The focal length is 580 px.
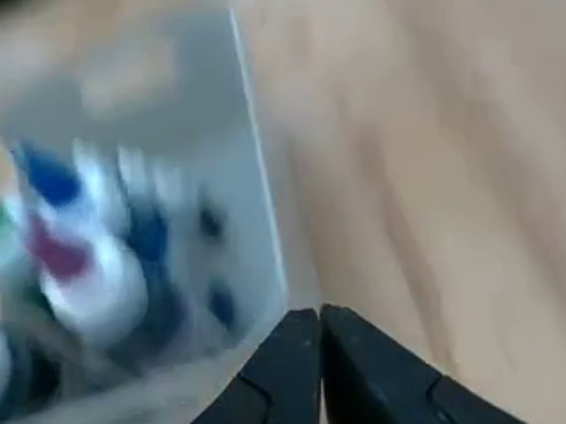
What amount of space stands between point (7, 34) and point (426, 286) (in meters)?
0.51

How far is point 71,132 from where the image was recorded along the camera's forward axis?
1.011 ft

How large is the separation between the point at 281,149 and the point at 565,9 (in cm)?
16.7

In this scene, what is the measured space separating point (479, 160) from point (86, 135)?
20.5 centimetres

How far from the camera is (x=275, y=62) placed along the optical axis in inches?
14.77

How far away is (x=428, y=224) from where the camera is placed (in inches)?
10.36

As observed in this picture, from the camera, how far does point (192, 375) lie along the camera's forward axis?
17.3 cm

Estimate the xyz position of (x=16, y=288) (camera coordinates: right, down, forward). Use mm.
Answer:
(-96, 28, 203)

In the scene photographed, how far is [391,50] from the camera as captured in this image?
1.118 ft

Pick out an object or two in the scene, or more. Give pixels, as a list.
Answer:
- tray (252, 162)

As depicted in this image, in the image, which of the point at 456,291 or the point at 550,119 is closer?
the point at 456,291

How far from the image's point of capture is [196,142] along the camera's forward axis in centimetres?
33.3

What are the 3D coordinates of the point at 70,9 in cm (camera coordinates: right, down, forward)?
(-20.5, -19.5, 54.7)

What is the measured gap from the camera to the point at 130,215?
21.3 centimetres

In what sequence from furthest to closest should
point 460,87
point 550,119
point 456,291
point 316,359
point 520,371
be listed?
point 460,87 → point 550,119 → point 456,291 → point 520,371 → point 316,359

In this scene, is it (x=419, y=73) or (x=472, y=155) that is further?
(x=419, y=73)

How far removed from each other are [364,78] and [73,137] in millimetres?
168

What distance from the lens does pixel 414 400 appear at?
0.07m
